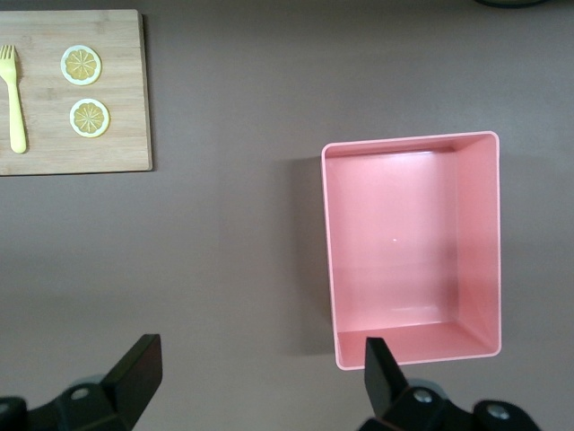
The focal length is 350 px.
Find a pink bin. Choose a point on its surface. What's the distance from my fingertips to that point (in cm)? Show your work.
Where the fingertips would meet: pixel (266, 343), depth ~ 16.4 cm
Pink bin: pixel (413, 202), depth ~ 57.4 cm
Forward = object depth - fingertip depth = 57.4 - 16.4 = 41.0 cm
Right of the fingertips ~ 21.7 cm
Down from the fingertips ~ -8.4 cm
Distance = sqrt(forward**2 + right**2 + down**2) = sqrt(41.0**2 + 21.7**2 + (-8.4)**2) = 47.1 cm
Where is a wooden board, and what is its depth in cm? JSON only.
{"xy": [40, 36], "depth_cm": 52.4}
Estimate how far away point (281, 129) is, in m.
0.558
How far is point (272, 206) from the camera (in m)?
0.570
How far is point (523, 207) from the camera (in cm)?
58.0
